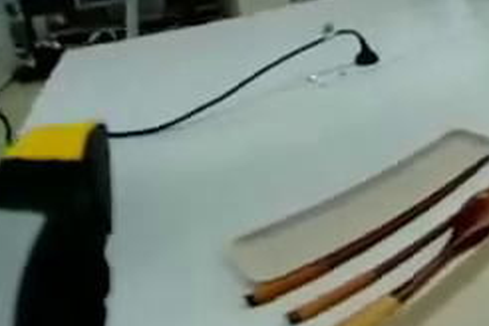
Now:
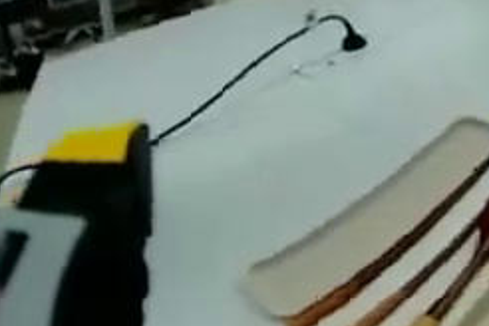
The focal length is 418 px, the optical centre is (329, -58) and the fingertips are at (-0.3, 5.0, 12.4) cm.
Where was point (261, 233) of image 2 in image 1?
[249, 212]
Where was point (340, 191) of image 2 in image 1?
[326, 185]
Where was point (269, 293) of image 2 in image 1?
[250, 262]
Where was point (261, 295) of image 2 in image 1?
[242, 263]
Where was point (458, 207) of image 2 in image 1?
[436, 207]
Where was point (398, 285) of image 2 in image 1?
[367, 267]
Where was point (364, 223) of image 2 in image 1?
[344, 213]
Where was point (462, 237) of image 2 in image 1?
[435, 232]
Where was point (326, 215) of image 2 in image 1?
[313, 202]
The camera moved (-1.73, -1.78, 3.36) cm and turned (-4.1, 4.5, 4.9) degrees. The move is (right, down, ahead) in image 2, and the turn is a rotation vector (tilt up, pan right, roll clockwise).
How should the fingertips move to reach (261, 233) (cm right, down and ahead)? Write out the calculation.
In image 1: (249, 212)
Lens distortion: too large to triangulate
Estimated depth ≈ 25.8 cm
Right of the camera ≈ -5.2 cm
Down from the camera ≈ 22.2 cm
Offset = (right, down, depth) - fingertips = (-5.2, 22.2, 25.8) - (-0.3, 5.0, 12.4) = (-4.9, 17.2, 13.4) cm
Between the fingers? no
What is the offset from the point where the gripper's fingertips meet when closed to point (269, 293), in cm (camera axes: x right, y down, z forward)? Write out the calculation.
In image 1: (250, 262)
Lens distortion: too large to triangulate
Estimated depth ≈ 19.6 cm
Right of the camera ≈ -3.9 cm
Down from the camera ≈ 22.7 cm
Offset = (right, down, depth) - fingertips = (-3.9, 22.7, 19.6) - (-0.3, 5.0, 12.4) = (-3.6, 17.7, 7.2) cm
Between the fingers? no
